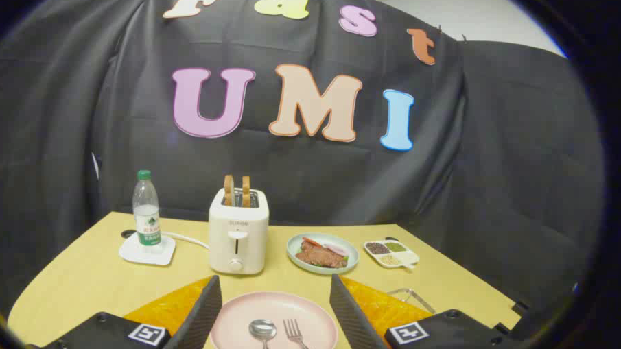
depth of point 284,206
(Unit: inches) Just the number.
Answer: 34.9
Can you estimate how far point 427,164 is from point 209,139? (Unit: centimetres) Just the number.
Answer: 98.5
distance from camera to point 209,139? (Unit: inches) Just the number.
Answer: 29.8
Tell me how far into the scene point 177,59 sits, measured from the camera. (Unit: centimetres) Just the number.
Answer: 64.7
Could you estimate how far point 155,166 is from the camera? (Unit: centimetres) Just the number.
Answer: 69.2
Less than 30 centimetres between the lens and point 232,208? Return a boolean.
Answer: False
